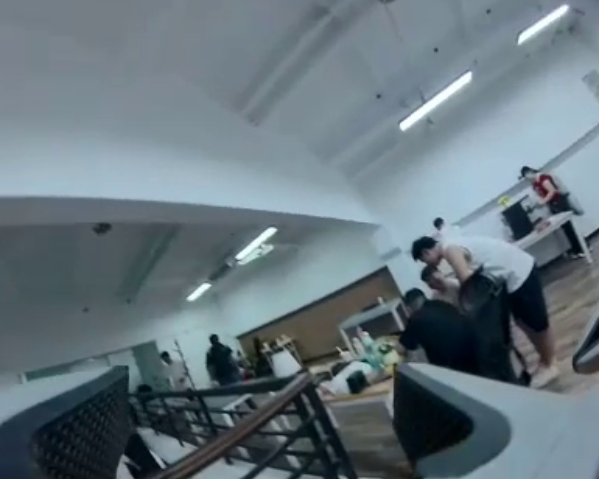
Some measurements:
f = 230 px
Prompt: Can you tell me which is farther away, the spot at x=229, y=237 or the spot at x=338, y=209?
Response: The spot at x=229, y=237

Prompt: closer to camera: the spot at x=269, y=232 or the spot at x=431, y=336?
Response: The spot at x=431, y=336

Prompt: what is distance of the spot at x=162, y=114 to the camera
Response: About 151cm

